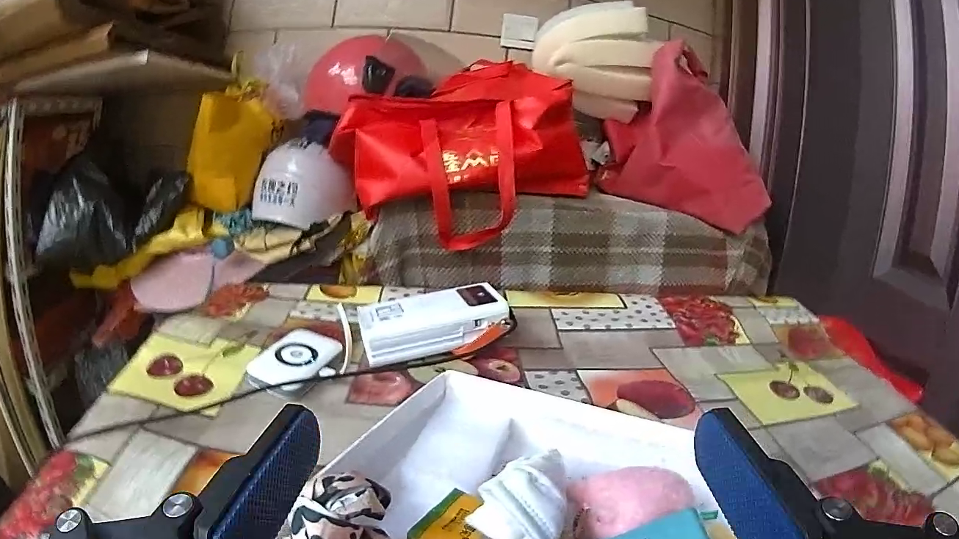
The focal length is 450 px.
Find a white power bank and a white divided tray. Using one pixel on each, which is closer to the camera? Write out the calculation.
White power bank: at (432, 323), depth: about 42.5 cm
White divided tray: at (461, 426), depth: about 30.8 cm
Comparison: 30.8 < 42.5
Closer: white divided tray
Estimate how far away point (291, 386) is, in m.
0.34
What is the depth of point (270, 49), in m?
0.69
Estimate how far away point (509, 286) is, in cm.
74.7
